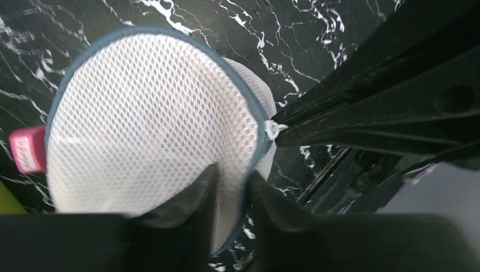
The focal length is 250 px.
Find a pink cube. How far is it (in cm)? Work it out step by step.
Position in the image: (27, 141)
Endpoints: (27, 128), (28, 173)
Span in the image = √((28 − 27)² + (173 − 128)²) = 45 px
Real span ≈ 4.1 cm
Depth = focal length × real span ÷ span in the image = 250 × 4.1 ÷ 45 = 22.8 cm
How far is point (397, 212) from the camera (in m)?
0.431
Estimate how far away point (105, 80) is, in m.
0.144
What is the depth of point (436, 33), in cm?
7.5
